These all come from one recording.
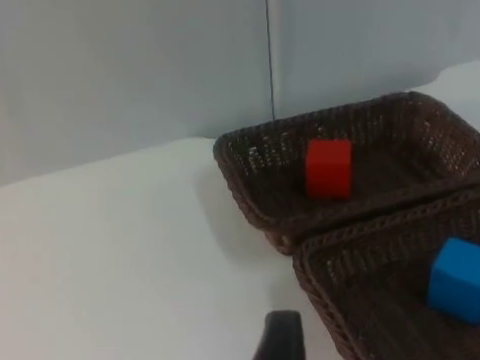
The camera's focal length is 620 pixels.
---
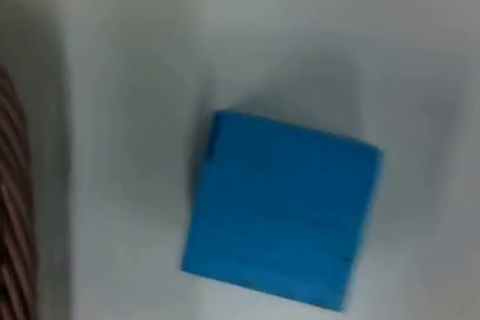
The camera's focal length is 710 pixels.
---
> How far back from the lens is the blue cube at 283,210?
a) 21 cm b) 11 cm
a
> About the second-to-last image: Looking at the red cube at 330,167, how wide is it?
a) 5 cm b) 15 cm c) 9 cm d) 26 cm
a
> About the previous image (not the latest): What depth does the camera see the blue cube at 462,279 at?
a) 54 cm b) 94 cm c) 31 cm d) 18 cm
a
